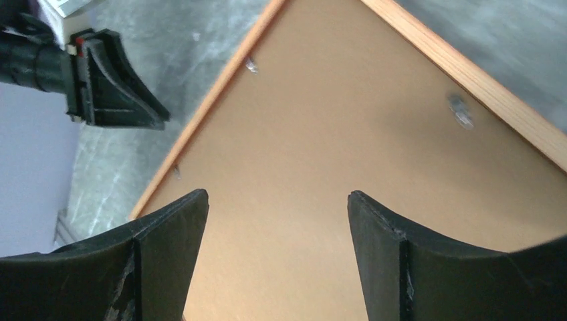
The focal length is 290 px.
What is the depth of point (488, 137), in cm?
20.0
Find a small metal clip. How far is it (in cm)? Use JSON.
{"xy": [457, 105], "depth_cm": 21.1}
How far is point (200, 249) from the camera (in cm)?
37.1
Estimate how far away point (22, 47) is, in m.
0.31
